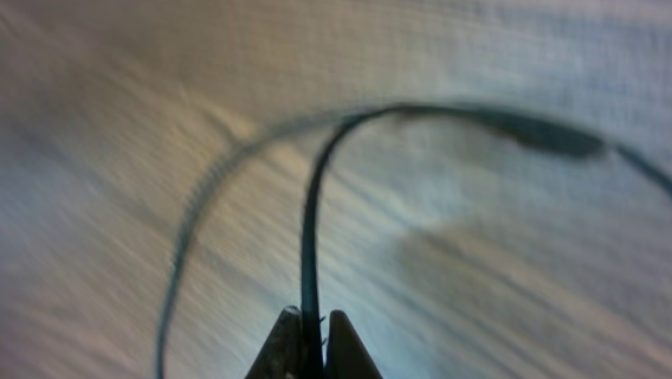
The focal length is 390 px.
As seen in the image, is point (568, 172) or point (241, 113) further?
point (241, 113)

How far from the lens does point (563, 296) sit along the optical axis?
15.3cm

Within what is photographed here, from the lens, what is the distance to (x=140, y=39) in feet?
0.711

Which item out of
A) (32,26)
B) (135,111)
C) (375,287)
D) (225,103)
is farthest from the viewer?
(32,26)

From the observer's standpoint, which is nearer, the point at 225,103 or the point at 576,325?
the point at 576,325

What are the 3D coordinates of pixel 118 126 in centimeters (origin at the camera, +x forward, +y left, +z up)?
(22.5, 13.0, 3.8)

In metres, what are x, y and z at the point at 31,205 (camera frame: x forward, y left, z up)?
(0.255, 0.209, -0.011)

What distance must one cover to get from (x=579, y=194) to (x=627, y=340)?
5.7 centimetres

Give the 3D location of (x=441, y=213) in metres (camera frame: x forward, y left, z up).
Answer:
(0.167, -0.046, -0.010)

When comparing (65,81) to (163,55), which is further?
(65,81)

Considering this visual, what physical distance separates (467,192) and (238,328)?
0.136 meters

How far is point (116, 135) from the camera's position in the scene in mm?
226

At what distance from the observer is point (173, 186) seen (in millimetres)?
214

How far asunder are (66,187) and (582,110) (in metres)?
0.286

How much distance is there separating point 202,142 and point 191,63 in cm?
4.4

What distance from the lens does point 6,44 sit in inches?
10.07

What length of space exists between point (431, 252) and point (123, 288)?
0.606 feet

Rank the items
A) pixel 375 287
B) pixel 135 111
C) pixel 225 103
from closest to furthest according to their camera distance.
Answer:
pixel 375 287, pixel 225 103, pixel 135 111

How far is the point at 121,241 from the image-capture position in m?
0.229

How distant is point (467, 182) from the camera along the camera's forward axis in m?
0.163

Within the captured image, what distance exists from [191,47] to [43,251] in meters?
0.176

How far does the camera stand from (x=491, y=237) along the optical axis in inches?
6.32

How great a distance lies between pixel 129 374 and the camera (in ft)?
0.762
